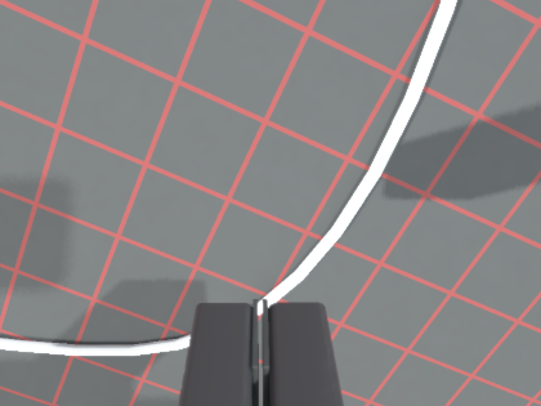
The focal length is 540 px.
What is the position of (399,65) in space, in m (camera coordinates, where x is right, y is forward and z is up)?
(0.038, 0.161, 0.041)

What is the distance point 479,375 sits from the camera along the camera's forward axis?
211mm

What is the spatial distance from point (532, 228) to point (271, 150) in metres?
0.093

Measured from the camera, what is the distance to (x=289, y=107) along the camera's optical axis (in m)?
0.166

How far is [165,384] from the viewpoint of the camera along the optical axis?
0.213 metres

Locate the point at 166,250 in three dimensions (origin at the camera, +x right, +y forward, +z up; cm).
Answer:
(-3.7, 18.7, -1.7)

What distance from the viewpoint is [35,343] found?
201 millimetres

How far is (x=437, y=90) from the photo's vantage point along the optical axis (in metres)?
0.165

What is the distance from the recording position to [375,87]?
0.164 m

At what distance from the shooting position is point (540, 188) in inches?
7.01

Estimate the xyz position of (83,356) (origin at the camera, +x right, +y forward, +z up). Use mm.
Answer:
(-74, 207, -60)

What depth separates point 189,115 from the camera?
167 millimetres

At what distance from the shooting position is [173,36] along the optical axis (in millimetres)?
158
